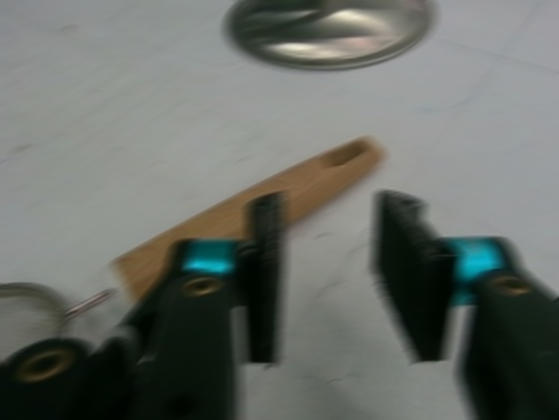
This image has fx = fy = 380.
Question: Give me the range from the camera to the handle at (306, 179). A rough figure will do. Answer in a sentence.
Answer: That's 0.16 m.

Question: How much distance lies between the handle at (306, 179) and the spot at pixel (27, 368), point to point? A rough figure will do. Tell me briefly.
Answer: ~0.12 m

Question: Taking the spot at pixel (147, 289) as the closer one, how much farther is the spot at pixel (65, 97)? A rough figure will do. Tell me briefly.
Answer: Around 0.11 m, I think.

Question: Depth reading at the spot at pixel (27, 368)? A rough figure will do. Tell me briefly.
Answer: 0.05 m.

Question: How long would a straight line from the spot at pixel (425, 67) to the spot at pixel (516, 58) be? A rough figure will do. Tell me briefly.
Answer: 0.05 m

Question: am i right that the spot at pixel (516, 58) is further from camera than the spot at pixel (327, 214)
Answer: yes

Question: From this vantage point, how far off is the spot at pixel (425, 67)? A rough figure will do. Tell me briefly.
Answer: Estimated at 0.22 m.

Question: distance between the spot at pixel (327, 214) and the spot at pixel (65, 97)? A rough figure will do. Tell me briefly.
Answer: Best guess: 0.19 m.

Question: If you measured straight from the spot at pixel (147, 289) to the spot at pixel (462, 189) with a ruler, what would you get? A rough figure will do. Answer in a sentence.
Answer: My estimate is 0.13 m.

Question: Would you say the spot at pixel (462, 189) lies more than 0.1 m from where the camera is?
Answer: yes

